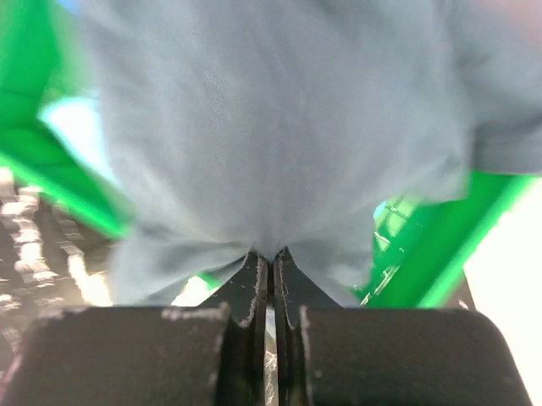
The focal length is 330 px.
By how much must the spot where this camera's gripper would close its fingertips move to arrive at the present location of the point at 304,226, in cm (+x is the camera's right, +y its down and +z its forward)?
(1.6, -1.0, 0.3)

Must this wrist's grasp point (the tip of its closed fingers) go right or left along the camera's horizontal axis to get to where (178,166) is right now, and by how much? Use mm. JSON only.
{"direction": "left", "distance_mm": 43}

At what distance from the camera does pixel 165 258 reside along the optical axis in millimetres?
167

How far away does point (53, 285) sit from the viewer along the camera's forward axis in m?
0.327

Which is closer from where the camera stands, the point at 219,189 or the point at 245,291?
the point at 245,291

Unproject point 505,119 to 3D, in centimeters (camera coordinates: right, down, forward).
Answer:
(14.4, -5.4, 20.5)

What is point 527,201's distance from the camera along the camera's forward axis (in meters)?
0.272

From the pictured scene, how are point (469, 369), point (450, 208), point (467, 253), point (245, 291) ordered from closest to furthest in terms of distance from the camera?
point (469, 369)
point (245, 291)
point (467, 253)
point (450, 208)

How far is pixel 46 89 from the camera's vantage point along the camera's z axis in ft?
0.924

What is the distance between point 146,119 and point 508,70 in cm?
20.6

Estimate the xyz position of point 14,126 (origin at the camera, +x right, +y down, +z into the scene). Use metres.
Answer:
(-0.216, -0.067, 0.272)

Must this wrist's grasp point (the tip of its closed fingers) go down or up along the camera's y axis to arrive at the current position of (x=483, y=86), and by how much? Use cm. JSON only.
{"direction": "up", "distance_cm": 9.3}

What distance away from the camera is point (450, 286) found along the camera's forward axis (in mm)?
230

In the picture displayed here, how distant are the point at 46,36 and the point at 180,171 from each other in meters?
0.207

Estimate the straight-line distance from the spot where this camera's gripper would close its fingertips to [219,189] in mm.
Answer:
36

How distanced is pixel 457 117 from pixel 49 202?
1.138 ft

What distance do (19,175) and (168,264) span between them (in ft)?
0.532

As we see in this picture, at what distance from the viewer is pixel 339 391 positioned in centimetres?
2.9

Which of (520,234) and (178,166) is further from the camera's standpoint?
(520,234)

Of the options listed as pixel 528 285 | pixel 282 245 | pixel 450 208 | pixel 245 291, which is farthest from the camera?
pixel 528 285

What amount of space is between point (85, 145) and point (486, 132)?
11.20 inches

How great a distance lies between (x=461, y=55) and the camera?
0.197 m

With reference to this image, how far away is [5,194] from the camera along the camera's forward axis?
312 mm

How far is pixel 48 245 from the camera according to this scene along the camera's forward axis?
31.8 cm

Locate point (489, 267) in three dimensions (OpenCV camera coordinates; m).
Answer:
(0.189, 0.053, 0.287)

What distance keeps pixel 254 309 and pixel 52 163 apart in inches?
10.44

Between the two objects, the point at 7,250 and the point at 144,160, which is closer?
the point at 144,160
